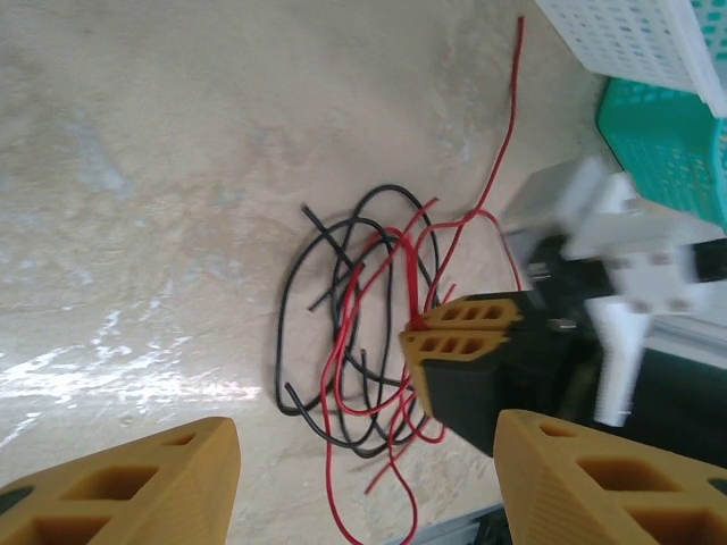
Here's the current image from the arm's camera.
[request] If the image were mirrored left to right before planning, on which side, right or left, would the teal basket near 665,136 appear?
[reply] Left.
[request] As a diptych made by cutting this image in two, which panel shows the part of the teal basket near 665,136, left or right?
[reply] Right.
